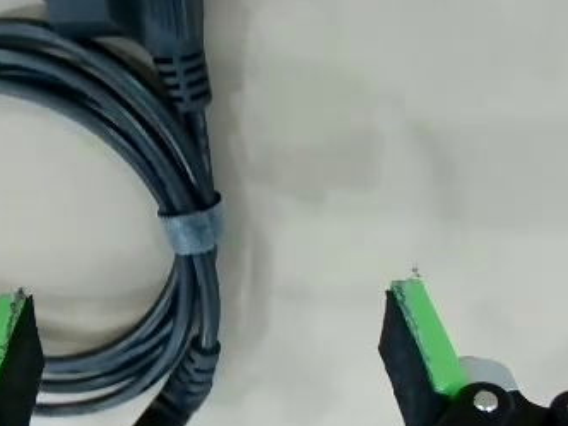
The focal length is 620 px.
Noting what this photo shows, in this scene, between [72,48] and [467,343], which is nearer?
[72,48]

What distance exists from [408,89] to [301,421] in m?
0.138

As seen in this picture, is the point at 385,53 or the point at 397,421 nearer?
the point at 385,53

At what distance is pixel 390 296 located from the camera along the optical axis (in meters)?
0.139

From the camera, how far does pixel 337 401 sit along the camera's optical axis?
9.26 inches

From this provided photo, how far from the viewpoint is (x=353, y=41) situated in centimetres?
17.5

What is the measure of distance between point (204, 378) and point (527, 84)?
142 mm

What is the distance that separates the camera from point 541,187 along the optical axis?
19.1 cm

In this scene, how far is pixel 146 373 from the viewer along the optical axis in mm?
214

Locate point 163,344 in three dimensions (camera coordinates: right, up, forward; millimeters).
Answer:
(-42, -47, 215)

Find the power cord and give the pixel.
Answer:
(189, 230)

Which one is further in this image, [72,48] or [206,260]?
[206,260]

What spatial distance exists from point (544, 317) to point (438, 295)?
43 mm

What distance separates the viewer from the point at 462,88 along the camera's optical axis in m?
0.179

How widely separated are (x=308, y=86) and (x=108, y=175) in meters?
0.072

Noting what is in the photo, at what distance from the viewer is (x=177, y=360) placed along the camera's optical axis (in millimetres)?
209

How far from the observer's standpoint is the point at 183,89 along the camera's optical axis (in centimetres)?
16.8

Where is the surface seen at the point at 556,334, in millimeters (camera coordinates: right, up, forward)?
(103, -47, 217)
